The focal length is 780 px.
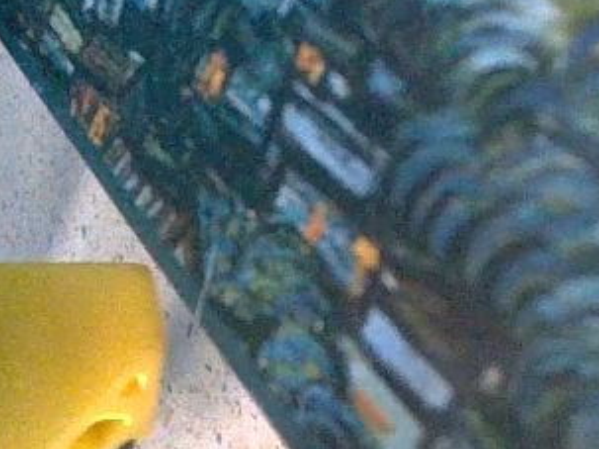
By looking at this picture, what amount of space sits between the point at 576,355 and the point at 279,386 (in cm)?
1.9

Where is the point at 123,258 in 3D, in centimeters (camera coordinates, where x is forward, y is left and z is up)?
(22.9, 5.0, -1.0)

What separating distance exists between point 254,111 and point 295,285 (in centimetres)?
1.2

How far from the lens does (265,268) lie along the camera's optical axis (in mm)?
46

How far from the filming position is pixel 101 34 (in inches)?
2.53

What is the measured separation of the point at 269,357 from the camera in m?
0.044

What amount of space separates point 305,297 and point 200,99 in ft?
0.057

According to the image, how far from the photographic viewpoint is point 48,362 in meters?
0.137

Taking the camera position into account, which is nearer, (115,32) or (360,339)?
(360,339)

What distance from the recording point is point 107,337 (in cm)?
13.3

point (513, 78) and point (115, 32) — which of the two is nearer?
point (513, 78)

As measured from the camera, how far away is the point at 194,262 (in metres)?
0.051

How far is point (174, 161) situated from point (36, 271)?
0.319ft

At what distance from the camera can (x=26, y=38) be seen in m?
0.078

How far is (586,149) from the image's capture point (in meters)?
0.028

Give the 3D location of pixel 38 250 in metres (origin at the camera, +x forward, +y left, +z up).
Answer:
(0.281, 0.092, -0.009)

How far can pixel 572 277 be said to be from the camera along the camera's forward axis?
1.08 inches

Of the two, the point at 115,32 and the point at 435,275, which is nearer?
the point at 435,275

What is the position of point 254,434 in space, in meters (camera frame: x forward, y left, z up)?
(0.171, 0.010, -0.047)
